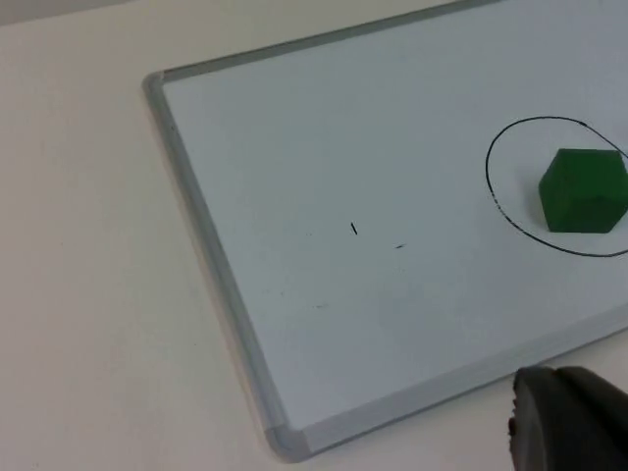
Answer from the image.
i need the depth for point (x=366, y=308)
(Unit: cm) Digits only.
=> 44.9
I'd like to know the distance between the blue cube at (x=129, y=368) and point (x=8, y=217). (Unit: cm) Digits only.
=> No blue cube visible.
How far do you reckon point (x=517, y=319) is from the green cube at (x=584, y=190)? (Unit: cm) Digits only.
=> 11.0
